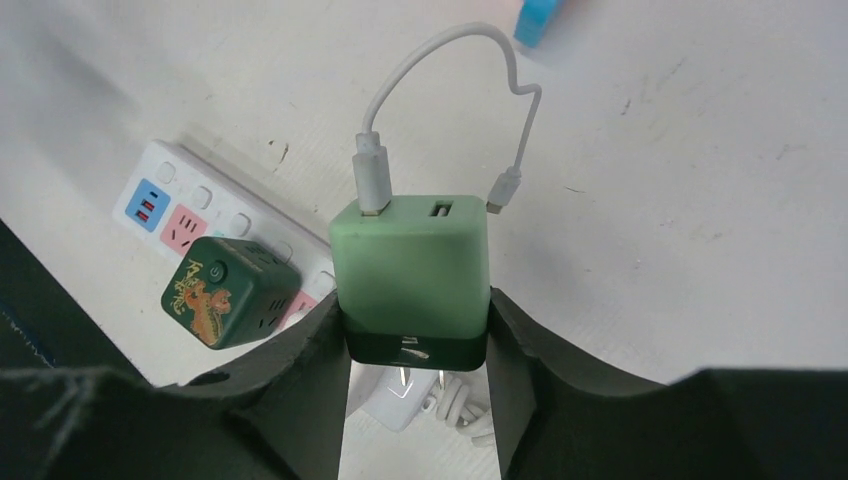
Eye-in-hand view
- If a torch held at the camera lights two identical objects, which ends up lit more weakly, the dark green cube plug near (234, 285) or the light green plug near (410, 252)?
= the dark green cube plug
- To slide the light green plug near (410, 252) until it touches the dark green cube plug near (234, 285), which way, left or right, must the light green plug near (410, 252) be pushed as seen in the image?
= left
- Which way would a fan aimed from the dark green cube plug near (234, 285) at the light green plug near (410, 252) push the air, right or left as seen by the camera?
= right
